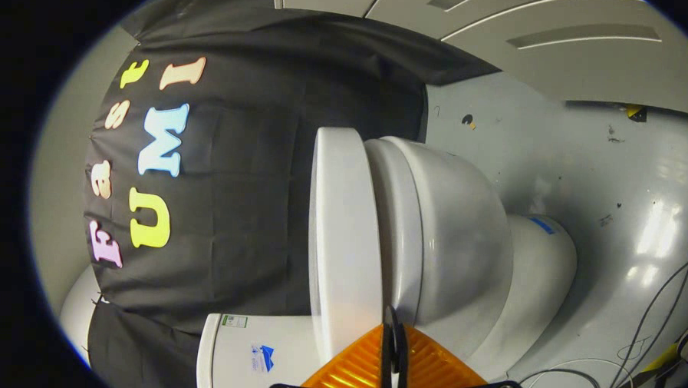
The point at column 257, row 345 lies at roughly 0.426 m from the camera.
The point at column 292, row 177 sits 0.962 m from the camera.
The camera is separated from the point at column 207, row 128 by 0.845 m.
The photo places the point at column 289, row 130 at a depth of 0.910 m.
